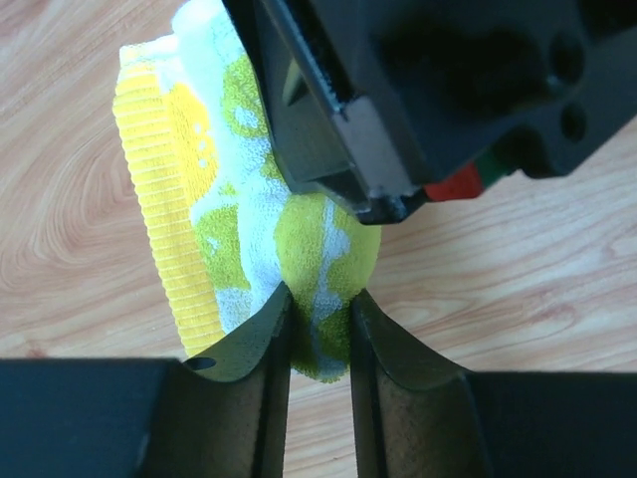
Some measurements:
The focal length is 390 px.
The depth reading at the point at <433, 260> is 5.7 inches.
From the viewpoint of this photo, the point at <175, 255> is 6.0 inches away.
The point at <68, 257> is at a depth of 7.6 inches.
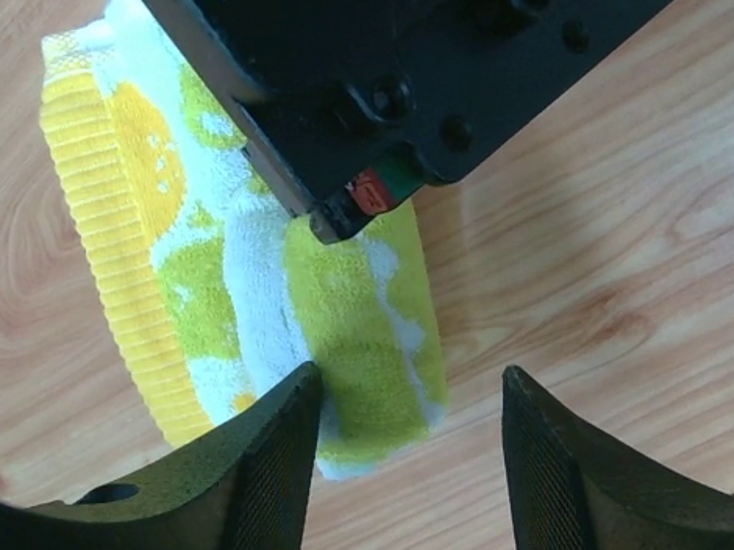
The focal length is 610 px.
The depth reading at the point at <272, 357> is 6.1 inches.
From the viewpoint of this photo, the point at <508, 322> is 6.7 inches away.
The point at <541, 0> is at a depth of 2.4 inches.
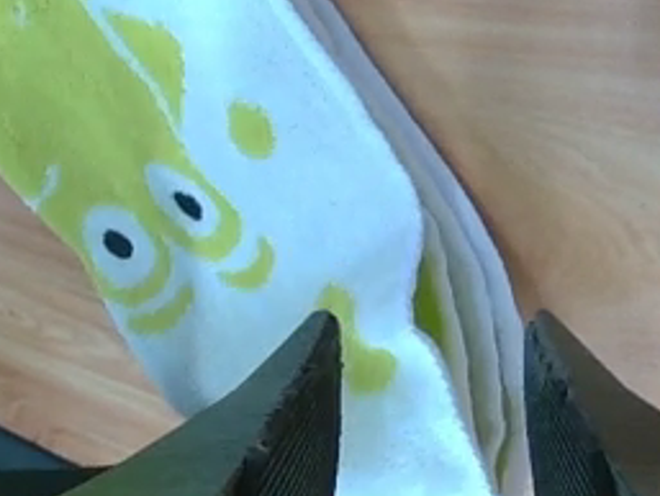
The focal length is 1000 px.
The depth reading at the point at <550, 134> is 7.4 inches.
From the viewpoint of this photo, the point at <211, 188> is 9.5 inches away.
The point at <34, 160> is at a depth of 10.9 inches.
